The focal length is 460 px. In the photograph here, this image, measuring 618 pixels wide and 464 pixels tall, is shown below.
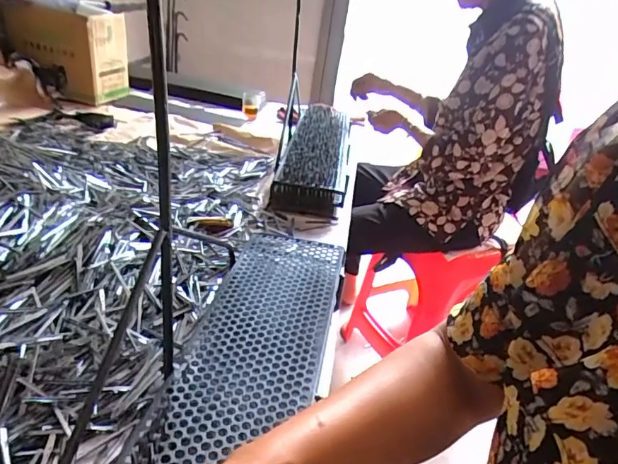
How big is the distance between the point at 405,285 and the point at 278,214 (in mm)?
855

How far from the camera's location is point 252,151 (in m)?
1.230

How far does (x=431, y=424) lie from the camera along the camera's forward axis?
14.45 inches

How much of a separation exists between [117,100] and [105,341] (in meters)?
1.149

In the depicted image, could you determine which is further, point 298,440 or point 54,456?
point 54,456

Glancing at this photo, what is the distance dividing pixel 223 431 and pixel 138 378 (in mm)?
152

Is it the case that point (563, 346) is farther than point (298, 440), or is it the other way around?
point (298, 440)

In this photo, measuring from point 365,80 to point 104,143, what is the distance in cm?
78.0

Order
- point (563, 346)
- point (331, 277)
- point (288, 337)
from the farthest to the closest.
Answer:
point (331, 277) > point (288, 337) > point (563, 346)

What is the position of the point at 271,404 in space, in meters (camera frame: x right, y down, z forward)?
(-0.034, 0.160, 0.429)

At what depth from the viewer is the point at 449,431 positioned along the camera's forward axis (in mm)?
376

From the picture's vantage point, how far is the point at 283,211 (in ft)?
3.092

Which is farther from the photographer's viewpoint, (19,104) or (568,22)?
(19,104)

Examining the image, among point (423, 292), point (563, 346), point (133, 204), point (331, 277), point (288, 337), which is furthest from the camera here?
point (423, 292)

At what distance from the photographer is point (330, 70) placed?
2765 millimetres

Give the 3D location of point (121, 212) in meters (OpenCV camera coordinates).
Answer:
(-0.303, -0.031, 0.746)

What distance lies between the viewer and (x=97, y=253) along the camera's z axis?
0.603 meters

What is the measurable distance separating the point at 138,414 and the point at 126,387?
0.109 ft

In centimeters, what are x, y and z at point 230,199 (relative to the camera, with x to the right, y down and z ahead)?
(-16.0, -6.6, 94.8)

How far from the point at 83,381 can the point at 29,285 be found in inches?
5.84

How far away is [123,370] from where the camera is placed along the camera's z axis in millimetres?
507

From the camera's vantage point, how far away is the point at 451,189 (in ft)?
3.747

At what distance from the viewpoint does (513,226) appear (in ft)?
4.134
